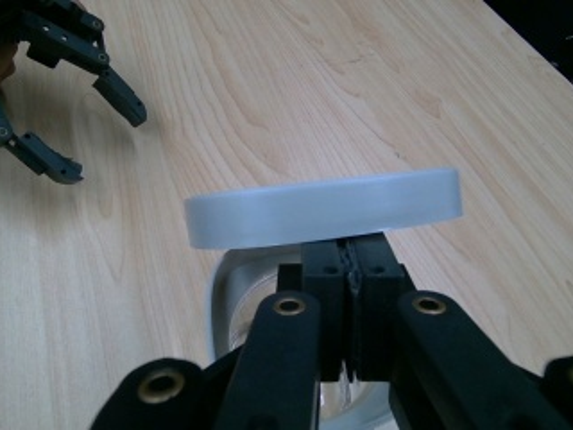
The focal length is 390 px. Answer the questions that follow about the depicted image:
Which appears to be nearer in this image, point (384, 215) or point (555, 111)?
point (384, 215)

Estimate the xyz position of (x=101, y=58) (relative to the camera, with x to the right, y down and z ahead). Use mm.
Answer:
(-125, -106, 266)

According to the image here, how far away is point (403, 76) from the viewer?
38.3cm

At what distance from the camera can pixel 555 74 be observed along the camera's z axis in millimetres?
415

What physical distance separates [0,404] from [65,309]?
0.053 meters

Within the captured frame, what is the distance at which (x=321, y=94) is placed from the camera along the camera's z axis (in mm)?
357

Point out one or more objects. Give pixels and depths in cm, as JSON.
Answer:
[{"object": "grey lid", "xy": [324, 208], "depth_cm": 9.0}]

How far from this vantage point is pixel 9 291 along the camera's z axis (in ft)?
0.782

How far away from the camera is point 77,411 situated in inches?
8.19

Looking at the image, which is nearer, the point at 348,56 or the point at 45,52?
the point at 45,52

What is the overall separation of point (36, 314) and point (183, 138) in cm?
15.7

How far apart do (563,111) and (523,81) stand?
0.051 metres

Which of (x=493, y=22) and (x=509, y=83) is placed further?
(x=493, y=22)

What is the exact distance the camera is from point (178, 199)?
0.282 m

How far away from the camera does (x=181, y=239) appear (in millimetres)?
266

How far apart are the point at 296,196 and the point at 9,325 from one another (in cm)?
22.2

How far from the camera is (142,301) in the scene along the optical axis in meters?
0.242

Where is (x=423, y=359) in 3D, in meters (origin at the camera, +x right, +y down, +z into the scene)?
(0.022, 0.023, 0.060)
